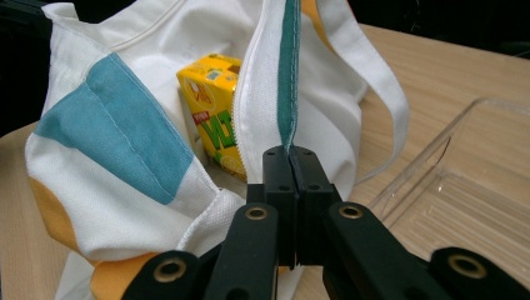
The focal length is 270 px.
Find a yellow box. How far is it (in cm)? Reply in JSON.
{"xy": [206, 78], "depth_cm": 20.5}
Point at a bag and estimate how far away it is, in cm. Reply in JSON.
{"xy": [133, 203], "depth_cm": 15.5}
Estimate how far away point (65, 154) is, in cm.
16.7
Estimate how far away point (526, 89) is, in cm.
31.7
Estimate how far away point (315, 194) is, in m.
0.078
